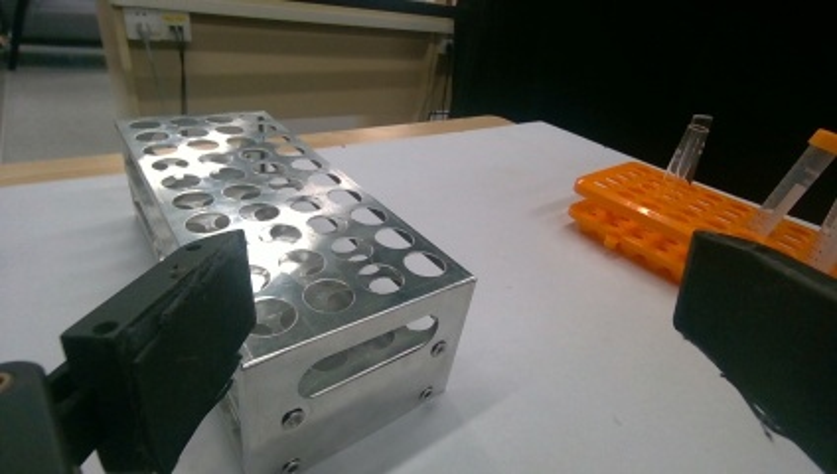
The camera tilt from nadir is 60 degrees.
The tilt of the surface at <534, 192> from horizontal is 0 degrees.
